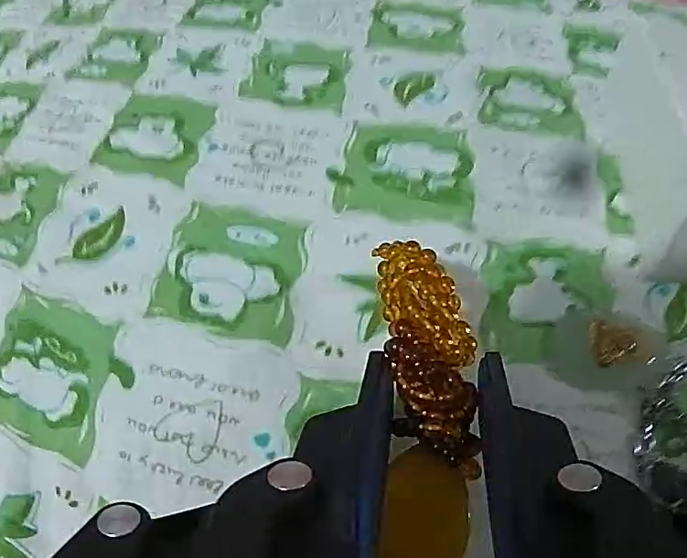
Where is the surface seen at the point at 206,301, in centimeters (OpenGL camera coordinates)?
(-3.9, -0.7, -15.7)

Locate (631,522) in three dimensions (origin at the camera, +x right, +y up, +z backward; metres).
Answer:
(0.037, -0.034, -0.064)

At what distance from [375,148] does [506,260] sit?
61mm

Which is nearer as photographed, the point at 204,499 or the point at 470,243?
the point at 204,499

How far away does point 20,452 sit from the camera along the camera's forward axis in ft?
0.427

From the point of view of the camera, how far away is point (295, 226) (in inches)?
6.80

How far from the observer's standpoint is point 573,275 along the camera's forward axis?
0.530ft

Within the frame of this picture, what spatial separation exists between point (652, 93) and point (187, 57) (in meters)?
0.188

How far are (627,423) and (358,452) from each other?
0.282ft

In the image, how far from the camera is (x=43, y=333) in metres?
0.151

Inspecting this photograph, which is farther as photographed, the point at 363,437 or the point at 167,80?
the point at 167,80

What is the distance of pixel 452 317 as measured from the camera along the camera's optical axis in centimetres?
12.4

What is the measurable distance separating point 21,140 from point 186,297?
11.4 centimetres

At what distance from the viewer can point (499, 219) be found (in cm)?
17.3

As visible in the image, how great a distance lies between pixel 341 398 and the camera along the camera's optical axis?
14.1 cm

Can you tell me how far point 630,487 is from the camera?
7.1 cm

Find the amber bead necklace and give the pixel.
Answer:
[421, 310]
